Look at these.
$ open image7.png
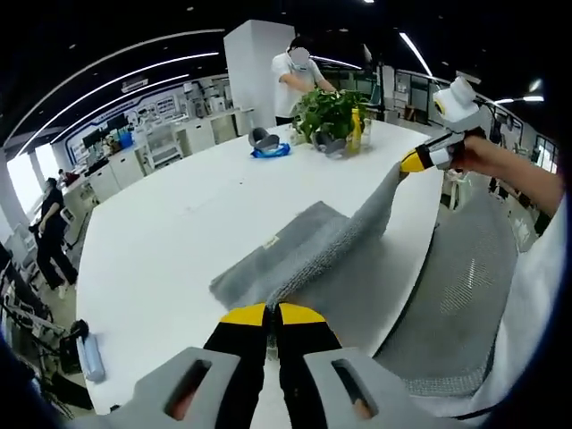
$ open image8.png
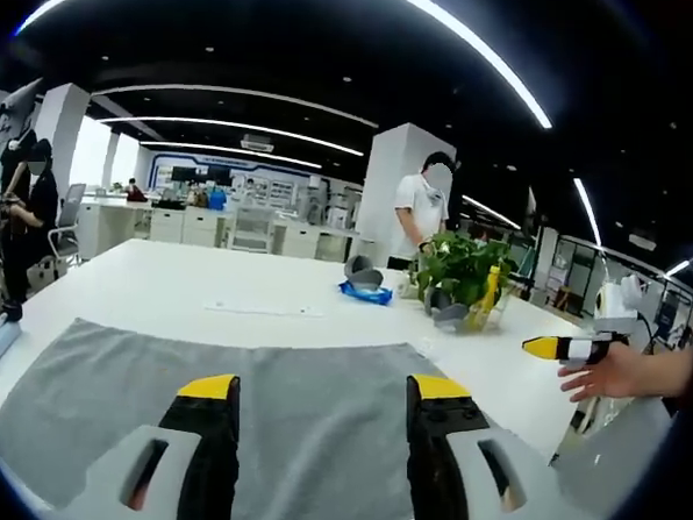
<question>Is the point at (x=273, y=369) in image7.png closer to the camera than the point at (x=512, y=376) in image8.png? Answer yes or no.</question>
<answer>yes</answer>
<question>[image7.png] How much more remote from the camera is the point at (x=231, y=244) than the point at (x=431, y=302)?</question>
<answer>17.6 centimetres</answer>
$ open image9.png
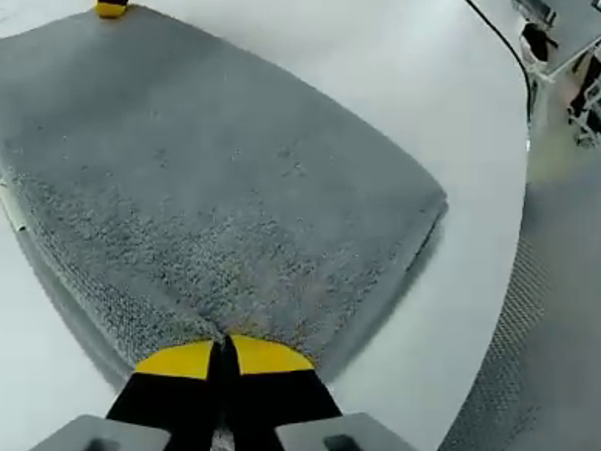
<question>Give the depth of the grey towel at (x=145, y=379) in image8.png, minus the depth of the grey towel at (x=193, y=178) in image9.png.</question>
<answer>7.4 centimetres</answer>
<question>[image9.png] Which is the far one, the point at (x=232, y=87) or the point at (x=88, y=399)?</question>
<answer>the point at (x=232, y=87)</answer>
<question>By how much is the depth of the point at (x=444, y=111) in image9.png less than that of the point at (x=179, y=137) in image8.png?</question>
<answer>446.0 centimetres</answer>
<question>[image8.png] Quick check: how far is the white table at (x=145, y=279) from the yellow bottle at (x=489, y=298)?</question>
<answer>100.3 centimetres</answer>
